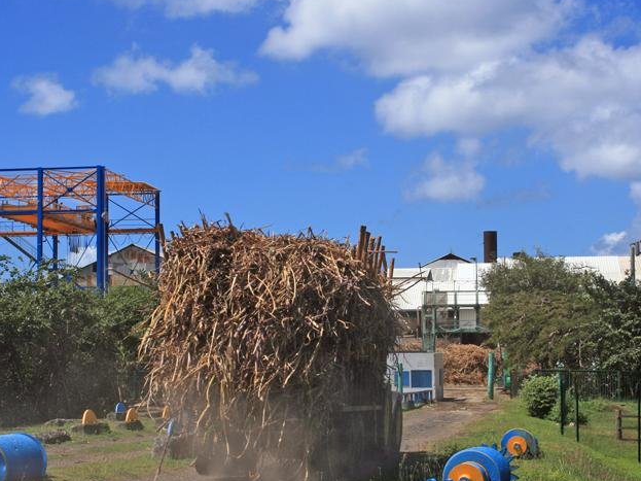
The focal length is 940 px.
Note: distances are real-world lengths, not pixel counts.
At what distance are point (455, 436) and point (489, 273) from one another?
3855 cm

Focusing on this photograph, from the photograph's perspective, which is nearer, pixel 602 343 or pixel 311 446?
pixel 311 446

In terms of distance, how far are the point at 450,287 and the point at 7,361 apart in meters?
47.6

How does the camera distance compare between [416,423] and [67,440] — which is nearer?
[67,440]

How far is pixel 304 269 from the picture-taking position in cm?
1364

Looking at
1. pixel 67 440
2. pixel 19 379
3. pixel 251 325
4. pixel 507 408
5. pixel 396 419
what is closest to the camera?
pixel 251 325

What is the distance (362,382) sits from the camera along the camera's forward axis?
584 inches

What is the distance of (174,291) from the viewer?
45.8 ft

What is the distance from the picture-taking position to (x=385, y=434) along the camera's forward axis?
16.1 metres

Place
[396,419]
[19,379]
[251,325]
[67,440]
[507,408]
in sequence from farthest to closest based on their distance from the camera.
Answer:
[507,408] → [19,379] → [67,440] → [396,419] → [251,325]

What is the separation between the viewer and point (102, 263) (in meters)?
48.6

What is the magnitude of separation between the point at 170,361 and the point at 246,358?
1.36 m

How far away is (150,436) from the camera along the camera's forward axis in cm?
2248

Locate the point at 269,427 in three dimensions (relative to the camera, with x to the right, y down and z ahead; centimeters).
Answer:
(-75, 272, 1359)

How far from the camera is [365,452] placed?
15.3 meters

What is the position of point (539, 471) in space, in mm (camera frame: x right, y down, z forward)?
(3646, 3837, 15666)

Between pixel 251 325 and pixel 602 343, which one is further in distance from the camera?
pixel 602 343

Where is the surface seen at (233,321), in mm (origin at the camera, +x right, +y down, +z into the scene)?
(-1245, 1157, 13313)

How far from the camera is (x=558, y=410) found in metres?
30.5

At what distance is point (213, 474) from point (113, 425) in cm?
1068

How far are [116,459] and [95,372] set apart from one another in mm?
15539

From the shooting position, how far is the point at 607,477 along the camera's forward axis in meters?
17.7

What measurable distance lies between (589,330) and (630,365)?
231 centimetres
